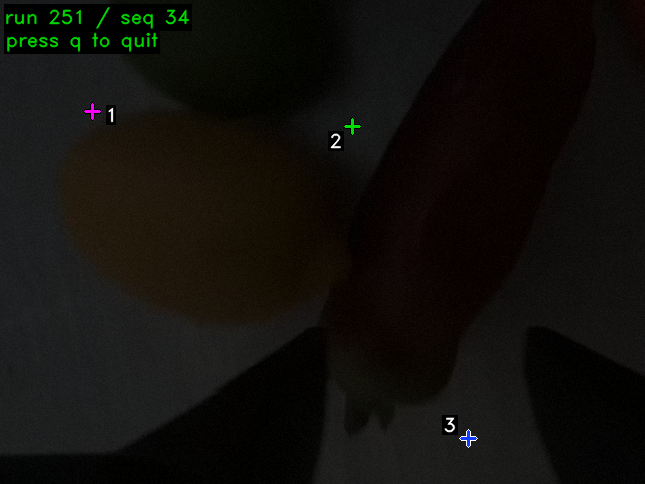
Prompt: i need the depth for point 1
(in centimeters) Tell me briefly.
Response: 17.7 centimetres.

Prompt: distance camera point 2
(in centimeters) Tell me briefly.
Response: Point 2 sits about 15.6 centimetres away.

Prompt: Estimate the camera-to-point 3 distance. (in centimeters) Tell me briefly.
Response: It's roughly 15.6 centimetres from the lens.

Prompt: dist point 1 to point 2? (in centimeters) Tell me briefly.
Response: It's about 8.6 centimetres.

